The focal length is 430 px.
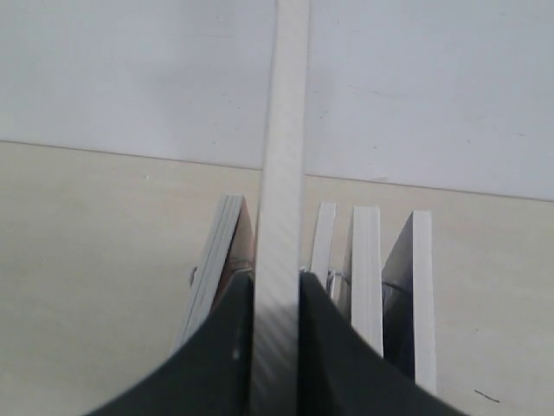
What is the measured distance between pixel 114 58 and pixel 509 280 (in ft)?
1.637

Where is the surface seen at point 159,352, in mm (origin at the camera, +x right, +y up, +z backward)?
(-124, -174, -460)

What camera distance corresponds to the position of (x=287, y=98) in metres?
0.114

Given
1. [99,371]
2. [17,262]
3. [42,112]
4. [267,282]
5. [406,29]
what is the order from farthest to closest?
[42,112] → [17,262] → [99,371] → [406,29] → [267,282]

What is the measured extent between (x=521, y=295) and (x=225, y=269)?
13.55 inches

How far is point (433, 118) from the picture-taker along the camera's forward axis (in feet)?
1.483

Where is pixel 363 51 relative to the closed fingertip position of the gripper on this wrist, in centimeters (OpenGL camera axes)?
(8.3, 16.2, -28.3)

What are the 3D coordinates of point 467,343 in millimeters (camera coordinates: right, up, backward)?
(193, -154, -432)

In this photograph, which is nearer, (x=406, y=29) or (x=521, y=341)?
(x=406, y=29)

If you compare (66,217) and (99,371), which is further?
(66,217)

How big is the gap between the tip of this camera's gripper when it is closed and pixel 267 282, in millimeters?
22

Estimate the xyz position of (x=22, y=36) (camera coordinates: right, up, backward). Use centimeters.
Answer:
(-28.7, 17.3, -48.7)

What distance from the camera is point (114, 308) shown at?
49.6cm

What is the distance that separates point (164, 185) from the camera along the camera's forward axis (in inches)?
23.58

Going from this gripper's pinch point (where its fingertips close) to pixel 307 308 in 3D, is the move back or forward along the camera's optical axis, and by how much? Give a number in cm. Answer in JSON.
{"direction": "back", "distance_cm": 2.5}

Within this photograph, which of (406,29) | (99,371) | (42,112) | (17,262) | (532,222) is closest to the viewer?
(406,29)

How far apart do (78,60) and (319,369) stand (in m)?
0.519

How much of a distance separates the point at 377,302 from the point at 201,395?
8.01 inches

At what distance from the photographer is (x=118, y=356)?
462 mm

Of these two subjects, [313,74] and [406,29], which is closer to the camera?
[406,29]

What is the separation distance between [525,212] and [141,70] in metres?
0.480

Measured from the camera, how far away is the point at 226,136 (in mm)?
554

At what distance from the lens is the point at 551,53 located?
36.6 centimetres

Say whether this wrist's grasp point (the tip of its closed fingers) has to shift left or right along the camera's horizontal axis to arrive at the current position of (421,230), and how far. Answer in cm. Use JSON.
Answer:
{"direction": "right", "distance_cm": 9.6}

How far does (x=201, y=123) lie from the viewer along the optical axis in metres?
0.544

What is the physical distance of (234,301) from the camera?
9.7 centimetres

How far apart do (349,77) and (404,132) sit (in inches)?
3.80
